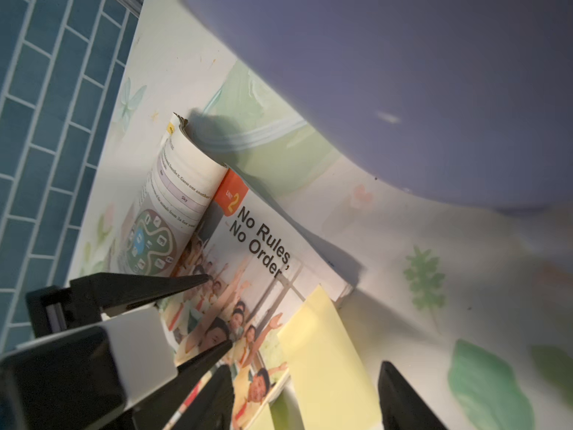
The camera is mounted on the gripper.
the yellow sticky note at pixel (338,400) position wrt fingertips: 0.02 metres to the right, 0.07 metres down and 0.03 metres forward.
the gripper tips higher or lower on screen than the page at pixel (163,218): Lower.
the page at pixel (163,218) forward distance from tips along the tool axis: 0.16 metres.
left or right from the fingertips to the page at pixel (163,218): Left.
